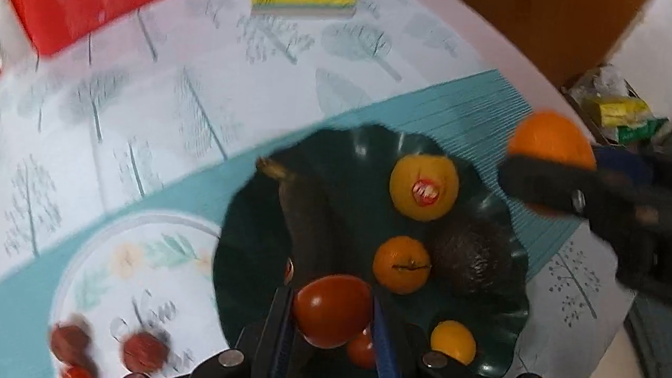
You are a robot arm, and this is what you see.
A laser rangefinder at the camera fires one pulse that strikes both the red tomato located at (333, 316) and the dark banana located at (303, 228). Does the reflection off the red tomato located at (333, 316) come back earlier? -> yes
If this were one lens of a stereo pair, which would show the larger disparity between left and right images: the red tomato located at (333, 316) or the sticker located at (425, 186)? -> the red tomato
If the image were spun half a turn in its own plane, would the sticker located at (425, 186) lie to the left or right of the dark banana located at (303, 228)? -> left
